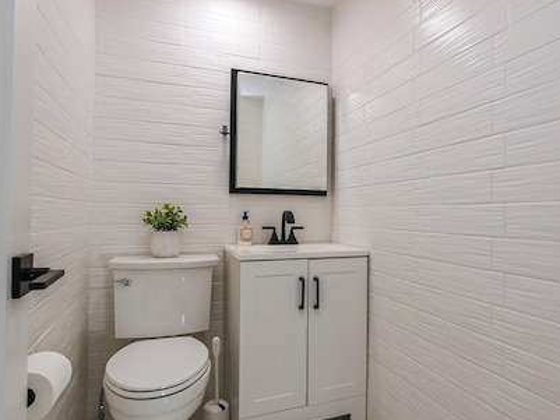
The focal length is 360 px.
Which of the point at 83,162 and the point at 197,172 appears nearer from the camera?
the point at 83,162

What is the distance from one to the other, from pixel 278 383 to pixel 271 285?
1.49 feet

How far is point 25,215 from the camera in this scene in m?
0.71

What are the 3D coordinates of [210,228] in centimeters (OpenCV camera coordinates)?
(-37, 10, 212)

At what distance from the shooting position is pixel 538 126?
0.92 meters

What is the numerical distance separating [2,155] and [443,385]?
142cm

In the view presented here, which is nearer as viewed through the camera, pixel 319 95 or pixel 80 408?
pixel 80 408

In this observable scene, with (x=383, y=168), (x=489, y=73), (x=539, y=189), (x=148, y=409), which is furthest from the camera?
(x=383, y=168)

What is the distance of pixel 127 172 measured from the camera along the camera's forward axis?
203cm

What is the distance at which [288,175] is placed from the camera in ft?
7.16

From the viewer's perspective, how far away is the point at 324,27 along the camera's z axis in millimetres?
2306

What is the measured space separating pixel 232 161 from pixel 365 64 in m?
0.90

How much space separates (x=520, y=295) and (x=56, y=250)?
1.55 m

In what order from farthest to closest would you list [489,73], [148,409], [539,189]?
[148,409], [489,73], [539,189]

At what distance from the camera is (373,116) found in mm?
1802

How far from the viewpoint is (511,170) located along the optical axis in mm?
1002

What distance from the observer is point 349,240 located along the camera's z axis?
6.64 ft

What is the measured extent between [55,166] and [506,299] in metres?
1.56

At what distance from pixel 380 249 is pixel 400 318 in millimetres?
345

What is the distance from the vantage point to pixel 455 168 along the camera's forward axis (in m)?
1.23

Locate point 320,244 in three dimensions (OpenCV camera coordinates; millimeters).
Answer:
(257, 211, 2148)

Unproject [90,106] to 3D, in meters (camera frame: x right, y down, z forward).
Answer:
(-0.90, -0.50, 1.91)

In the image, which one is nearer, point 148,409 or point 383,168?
point 148,409
